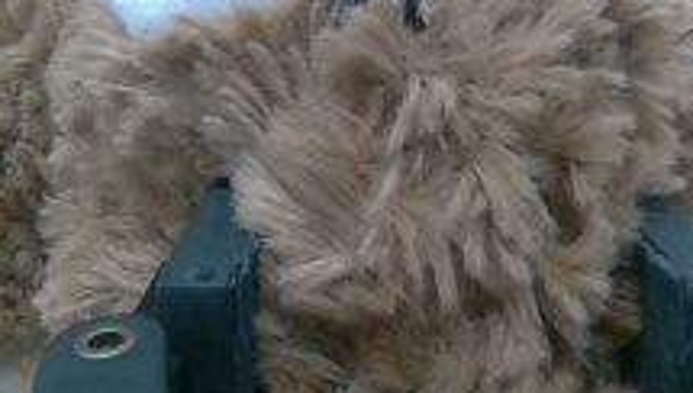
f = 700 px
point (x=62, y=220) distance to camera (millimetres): 137
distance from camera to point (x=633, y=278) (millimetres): 89
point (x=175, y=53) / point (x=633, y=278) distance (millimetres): 72
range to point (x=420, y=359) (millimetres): 89
